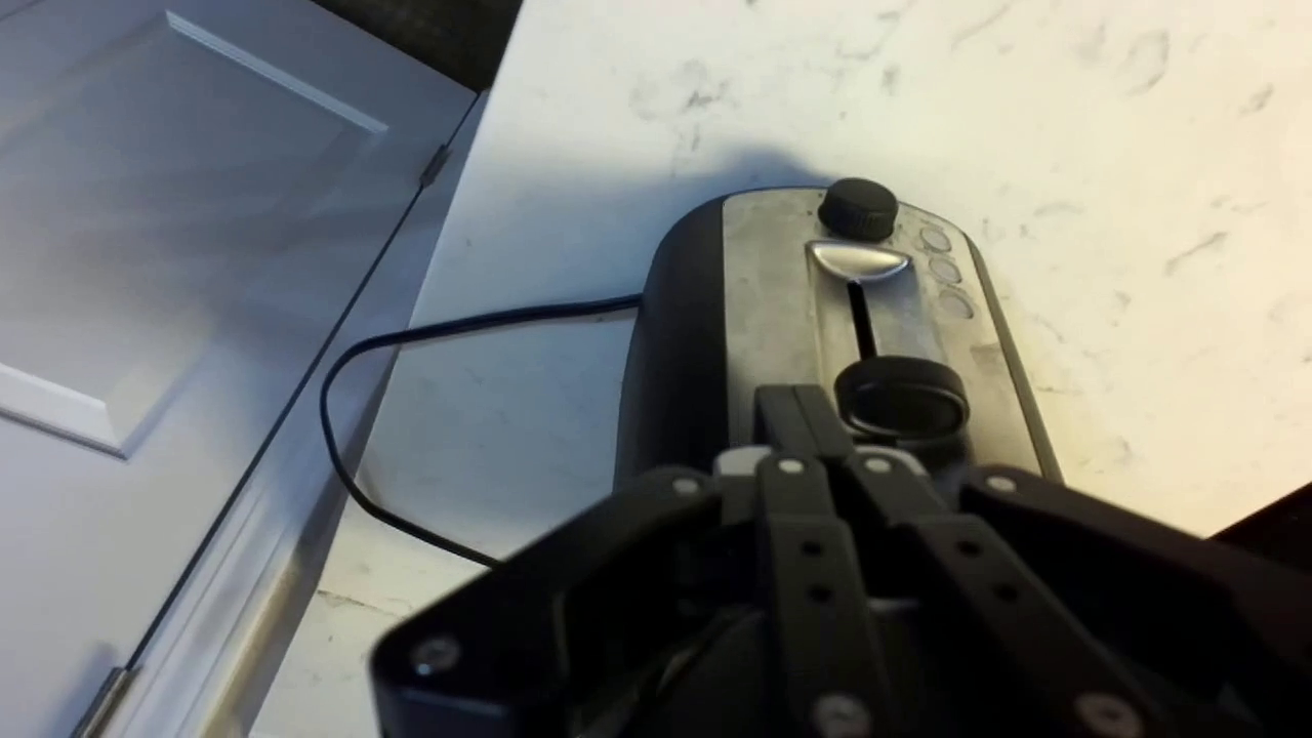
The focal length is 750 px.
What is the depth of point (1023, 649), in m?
0.077
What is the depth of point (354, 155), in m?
1.012
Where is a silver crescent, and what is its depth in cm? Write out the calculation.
Pixel: (862, 260)
Opposite edges: (810, 255), (901, 271)
Apparent span = √((901 − 810)² + (271 − 255)²) = 92 px
Real span ≈ 3.5 cm
Depth = focal length × real span ÷ apparent span = 750 × 3.5 ÷ 92 = 28.5 cm
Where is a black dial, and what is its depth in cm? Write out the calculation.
Pixel: (860, 209)
Opposite edges: (822, 202), (896, 217)
Apparent span = √((896 − 822)² + (217 − 202)²) = 76 px
Real span ≈ 2.8 cm
Depth = focal length × real span ÷ apparent span = 750 × 2.8 ÷ 76 = 27.6 cm
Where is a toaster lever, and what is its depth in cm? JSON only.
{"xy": [902, 396], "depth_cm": 22.1}
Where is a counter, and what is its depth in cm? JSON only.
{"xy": [1178, 256], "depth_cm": 34.3}
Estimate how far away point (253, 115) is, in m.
0.963
